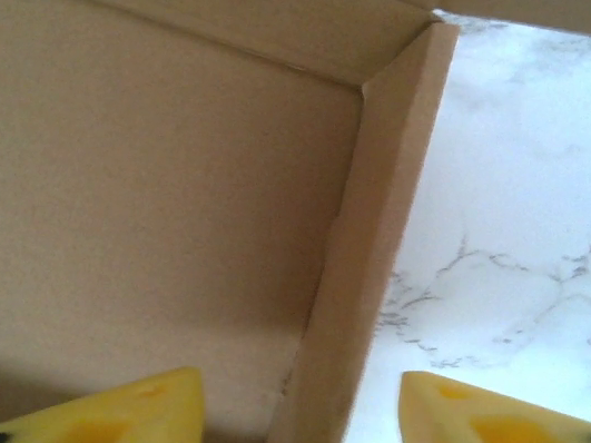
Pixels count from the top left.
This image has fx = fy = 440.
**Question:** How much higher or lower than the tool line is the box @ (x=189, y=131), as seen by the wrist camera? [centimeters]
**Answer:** In the end effector frame, the vertical misalignment between the approach axis and the box is 3.7cm up.

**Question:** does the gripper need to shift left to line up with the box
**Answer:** yes

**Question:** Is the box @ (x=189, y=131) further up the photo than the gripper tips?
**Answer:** Yes.

